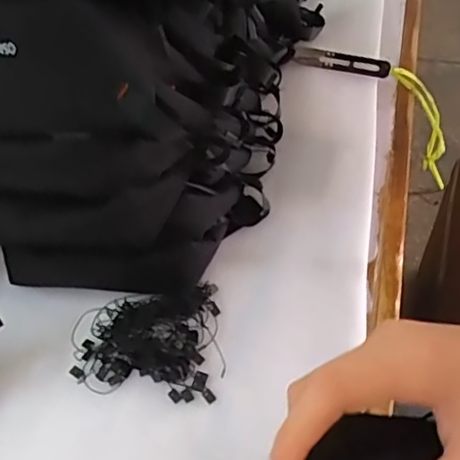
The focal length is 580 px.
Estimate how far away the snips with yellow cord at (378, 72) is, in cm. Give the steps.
Opposite edges: (294, 52), (444, 184)
Physical size ≈ 21.4 cm
Size in pixels = √((444 - 294)² + (184 - 52)²) = 200 px
Distance = focal length · physical size / size in pixels = 580 · 21.4 / 200 = 62.1 cm
